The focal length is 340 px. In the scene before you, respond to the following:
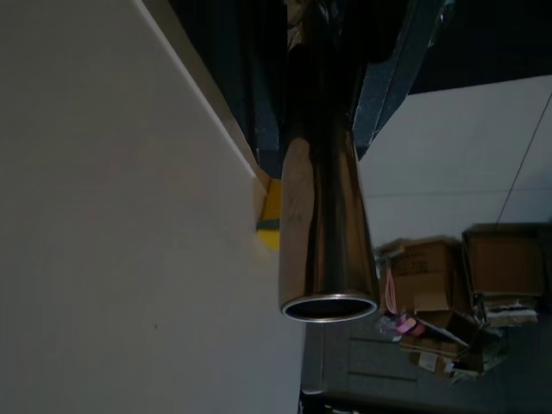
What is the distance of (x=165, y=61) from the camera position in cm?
85.2

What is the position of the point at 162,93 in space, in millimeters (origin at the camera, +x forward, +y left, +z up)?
(837, 281, 293)

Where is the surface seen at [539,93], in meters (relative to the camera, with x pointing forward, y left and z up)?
(0.927, -0.727, 0.327)

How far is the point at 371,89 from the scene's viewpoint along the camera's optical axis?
6.9 centimetres

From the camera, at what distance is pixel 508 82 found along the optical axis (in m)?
0.910

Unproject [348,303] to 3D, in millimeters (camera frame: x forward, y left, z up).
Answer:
(74, -16, -20)

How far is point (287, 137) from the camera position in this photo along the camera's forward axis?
0.076 m

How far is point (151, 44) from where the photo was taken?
2.668 ft

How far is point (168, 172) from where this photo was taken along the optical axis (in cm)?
84.0

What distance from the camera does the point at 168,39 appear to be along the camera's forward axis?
0.852m

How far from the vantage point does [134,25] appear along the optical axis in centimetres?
77.5

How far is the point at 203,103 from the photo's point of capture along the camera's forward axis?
98.7cm

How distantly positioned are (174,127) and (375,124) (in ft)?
2.832
